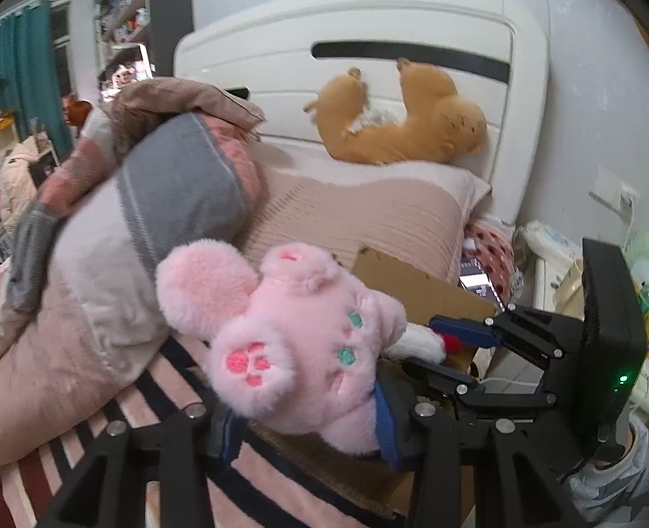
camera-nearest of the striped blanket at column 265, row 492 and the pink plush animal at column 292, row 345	The pink plush animal
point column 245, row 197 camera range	450 millimeters
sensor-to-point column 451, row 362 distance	221 millimeters
